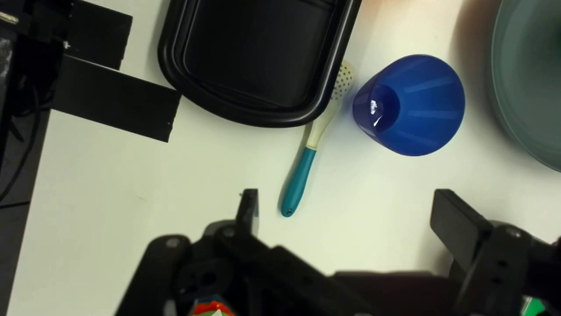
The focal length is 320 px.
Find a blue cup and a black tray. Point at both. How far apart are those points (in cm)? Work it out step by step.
Blue cup: at (421, 109), depth ≈ 30.0 cm
Black tray: at (258, 53), depth ≈ 30.6 cm
Difference in the image plane ≈ 16.2 cm
Depth difference = 30.6 − 30.0 = 0.6 cm
Straight-line distance = √(difference in the image plane² + depth difference²) = √(16.2² + 0.6²) = 16.2 cm
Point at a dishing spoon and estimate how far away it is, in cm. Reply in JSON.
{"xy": [300, 179], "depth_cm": 32.2}
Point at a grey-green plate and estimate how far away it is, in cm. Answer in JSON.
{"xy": [532, 78], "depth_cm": 35.0}
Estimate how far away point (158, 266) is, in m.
0.097
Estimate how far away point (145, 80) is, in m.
0.299
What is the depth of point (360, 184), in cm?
34.4
